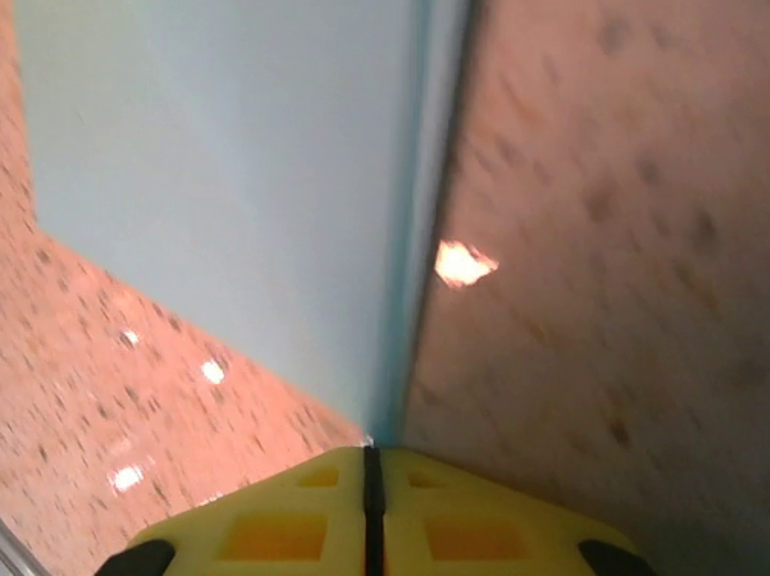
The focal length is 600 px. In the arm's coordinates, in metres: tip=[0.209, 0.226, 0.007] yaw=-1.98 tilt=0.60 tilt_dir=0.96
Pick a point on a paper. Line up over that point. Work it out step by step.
Paper: pixel (258, 113)
Spot straight below the gripper: (379, 472)
Gap right in the picture ≈ -0.019 m
Gap up in the picture ≈ 0.055 m
Picture right, in the arm's axes = (cos(yaw), sin(yaw)) = (cos(-1.98), sin(-1.98)) = (-0.398, -0.917)
Picture up, in the arm's axes = (-sin(yaw), cos(yaw)) = (0.917, -0.398)
Move = gap right · picture right + gap up · picture up = -0.019 · (-0.398, -0.917) + 0.055 · (0.917, -0.398) = (0.058, -0.004) m
Goal = tip + move = (0.209, 0.226) + (0.058, -0.004) = (0.267, 0.222) m
Length of the move = √(0.058² + (-0.004)²) = 0.058 m
Lined up before the move (within 0.02 m)? 0.058 ≥ 0.02, so no
